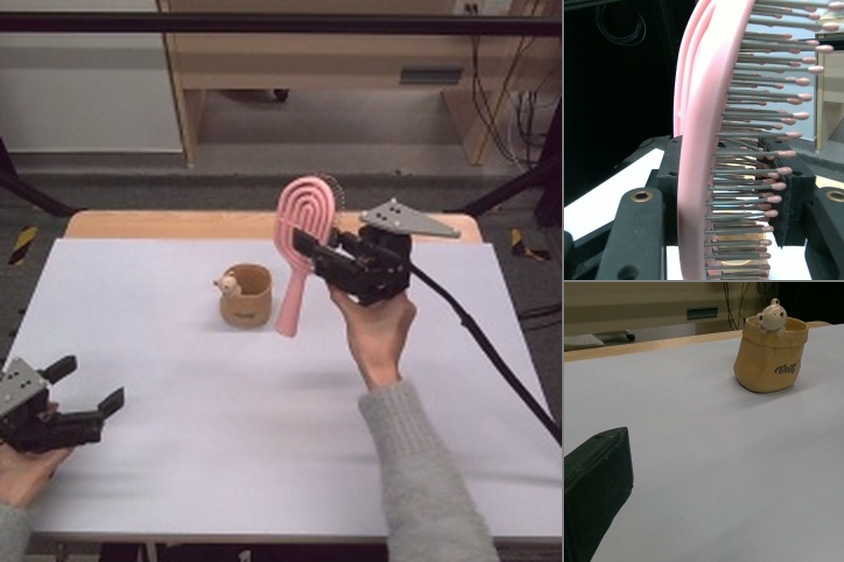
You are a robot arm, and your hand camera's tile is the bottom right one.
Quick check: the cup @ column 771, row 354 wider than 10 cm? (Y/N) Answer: N.
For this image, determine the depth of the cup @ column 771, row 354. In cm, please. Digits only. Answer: 28.9
